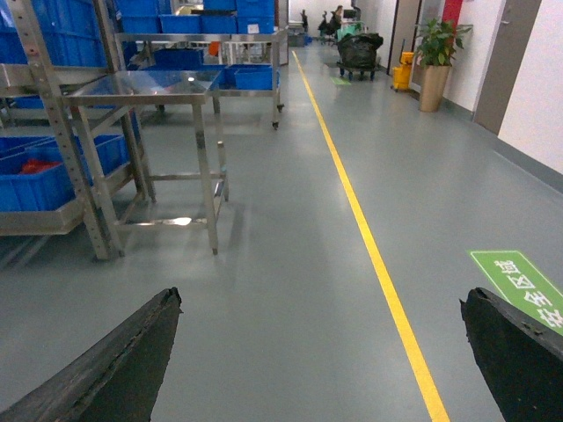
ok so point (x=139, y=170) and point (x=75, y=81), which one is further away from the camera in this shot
point (x=139, y=170)
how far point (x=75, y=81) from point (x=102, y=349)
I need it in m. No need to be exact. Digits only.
1.8
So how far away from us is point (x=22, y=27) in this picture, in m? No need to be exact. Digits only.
1.2
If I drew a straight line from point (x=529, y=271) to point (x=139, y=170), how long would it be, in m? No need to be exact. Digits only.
2.2
